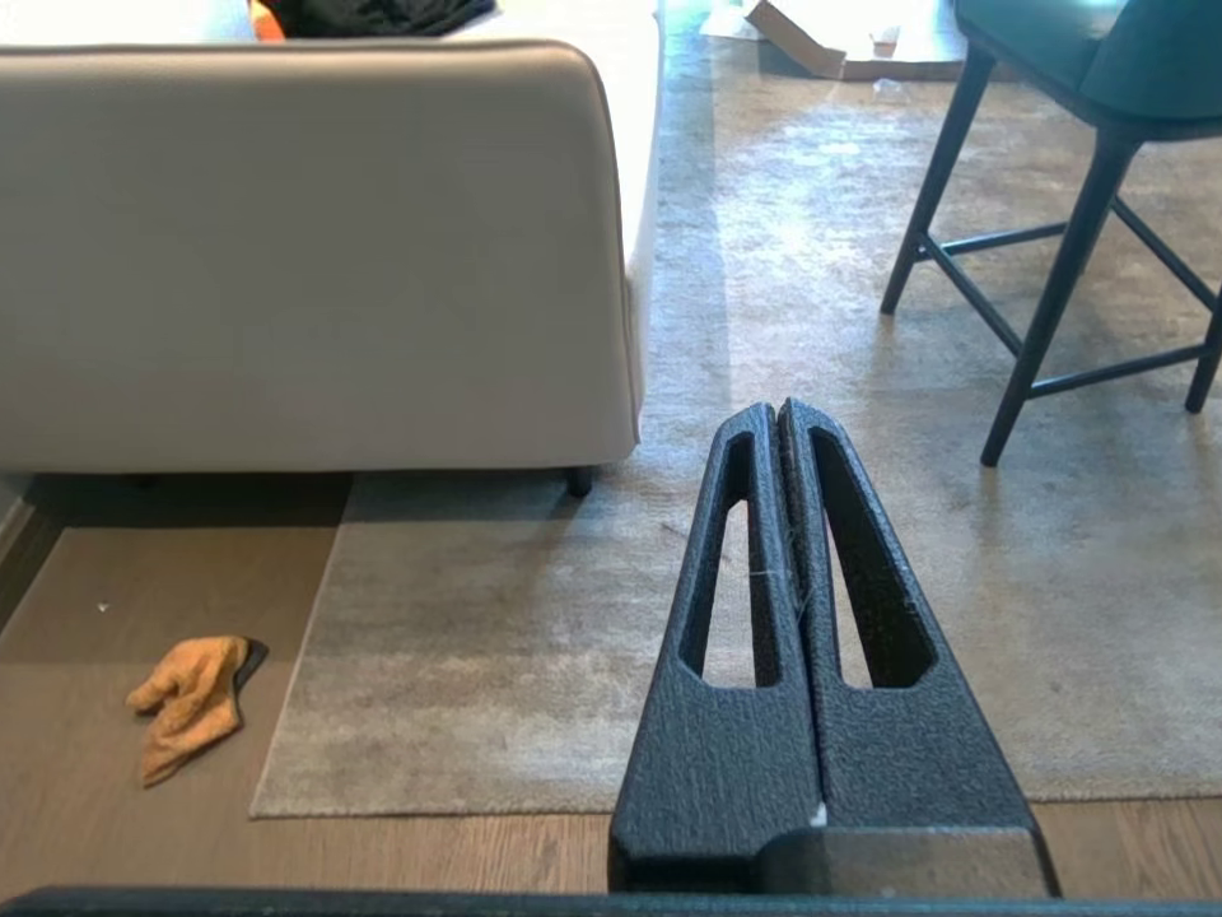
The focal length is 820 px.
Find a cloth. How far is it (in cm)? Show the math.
Location: (189, 703)
Edge pixels: (163, 654), (221, 740)
Size in the image = √((221 - 163)² + (740 - 654)²) = 104 px
Real size ≈ 12.7 cm
Distance from the camera = focal length · real size / size in the image = 820 · 12.7 / 104 = 100.1 cm
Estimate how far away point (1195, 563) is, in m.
1.136
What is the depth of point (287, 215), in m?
0.758
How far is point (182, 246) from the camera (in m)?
0.780
